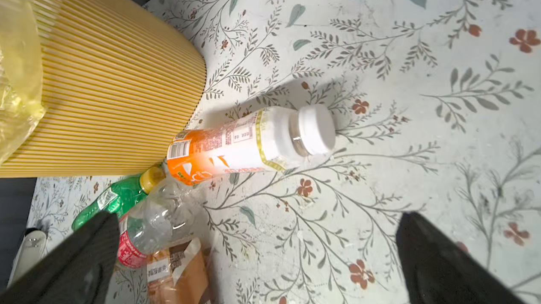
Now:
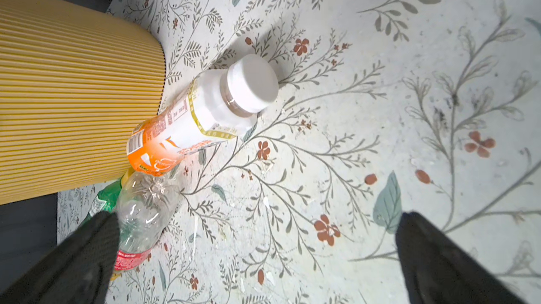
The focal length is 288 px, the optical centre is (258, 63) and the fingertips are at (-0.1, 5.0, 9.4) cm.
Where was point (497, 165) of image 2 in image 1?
[529, 254]
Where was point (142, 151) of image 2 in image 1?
[186, 159]
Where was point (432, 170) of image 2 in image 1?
[471, 244]
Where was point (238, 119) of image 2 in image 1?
[297, 157]
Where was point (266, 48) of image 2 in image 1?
[323, 97]
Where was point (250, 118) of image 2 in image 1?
[305, 157]
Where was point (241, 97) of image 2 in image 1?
[309, 141]
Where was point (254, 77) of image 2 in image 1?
[323, 126]
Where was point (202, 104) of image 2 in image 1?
[270, 136]
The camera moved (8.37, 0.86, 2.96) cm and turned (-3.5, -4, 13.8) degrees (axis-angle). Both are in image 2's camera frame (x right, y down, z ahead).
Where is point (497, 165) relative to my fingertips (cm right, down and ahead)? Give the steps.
Match in image 1: (529, 254)
Lens distortion: small
Without the rotation = (529, 254) rotated by (3.5, 4, -13.8) degrees = (598, 169)
Shift in x = 598 - 497 = 101 px
Pixels from centre = 598 - 258 = 340 px
Depth = (focal length × move right - pixels from centre × move ahead) / shift = (288 × 8.37 - 340 × 2.96) / 101 = (2410.56 - 1006.4) / 101 = 1404.16 / 101 = 13.9 cm
Right of the camera ≈ 11.6 cm
Down from the camera ≈ 4.6 cm
Offset = (right, down, depth) - fingertips = (11.6, 4.6, 13.9) - (-0.1, 5.0, 9.4) = (11.7, -0.4, 4.5) cm
Is that point where the fingertips would close? no
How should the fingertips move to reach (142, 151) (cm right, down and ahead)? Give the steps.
Match in image 1: (186, 159)
Lens distortion: small
Without the rotation = (186, 159) rotated by (3.5, 4, -13.8) degrees = (230, 150)
Shift in x = 230 - 142 = 88 px
Pixels from centre = 230 - 258 = -28 px
Depth = (focal length × move right - pixels from centre × move ahead) / shift = (288 × 8.37 - (-28) × 2.96) / 88 = (2410.56 - (-82.88)) / 88 = 2493.44 / 88 = 28.3 cm
Right of the camera ≈ -11.4 cm
Down from the camera ≈ 8.1 cm
Offset = (right, down, depth) - fingertips = (-11.4, 8.1, 28.3) - (-0.1, 5.0, 9.4) = (-11.3, 3.1, 18.9) cm
Is that point where the fingertips would close? no
